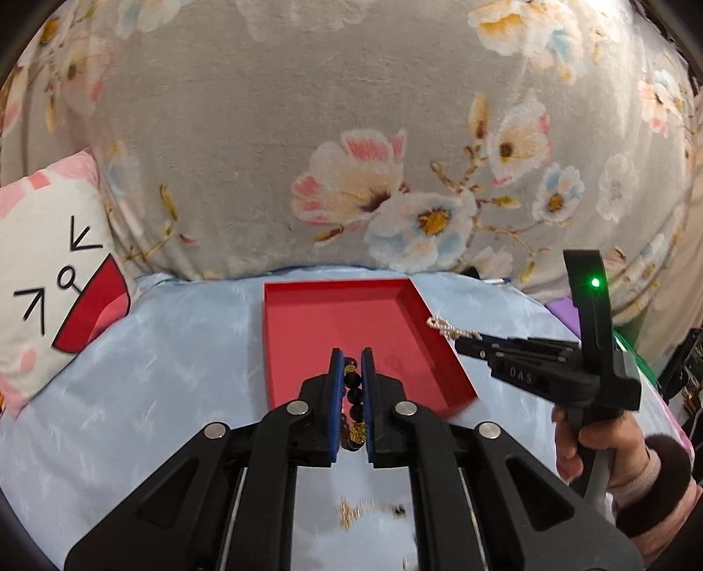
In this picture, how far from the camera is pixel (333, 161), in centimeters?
Around 38.2 cm.
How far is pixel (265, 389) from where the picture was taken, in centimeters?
Around 31.4 cm.
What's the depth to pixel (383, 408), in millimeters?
Estimated at 78 mm.
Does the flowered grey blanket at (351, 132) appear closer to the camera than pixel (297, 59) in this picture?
No.
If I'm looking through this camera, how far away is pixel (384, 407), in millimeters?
Around 79 mm.
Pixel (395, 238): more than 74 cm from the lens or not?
No.
